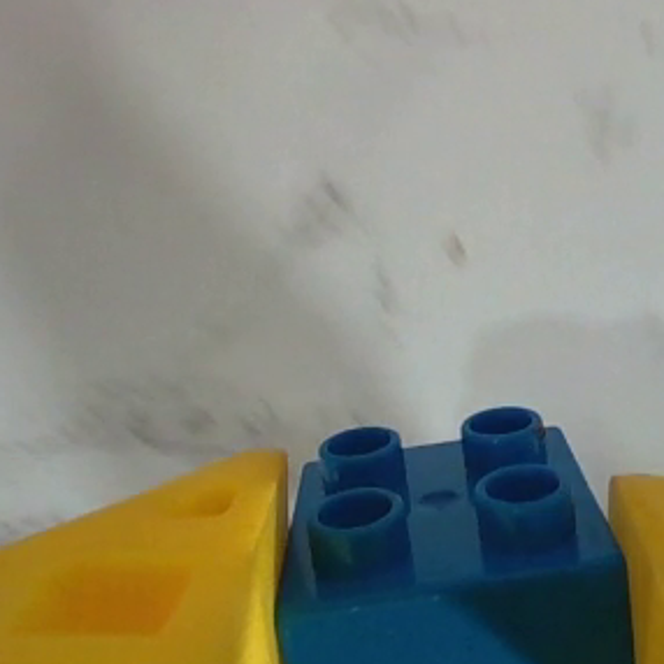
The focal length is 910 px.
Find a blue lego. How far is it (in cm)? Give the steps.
Pixel: (451, 607)
Opposite edges: (279, 600), (628, 600)
Span in the image = 628 - 279 = 349 px
Physical span ≈ 3.1 cm
Distance = focal length × physical span / span in the image = 910 × 3.1 / 349 = 8.1 cm
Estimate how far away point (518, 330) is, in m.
0.17
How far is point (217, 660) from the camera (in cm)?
6.4
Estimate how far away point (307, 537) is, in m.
0.08
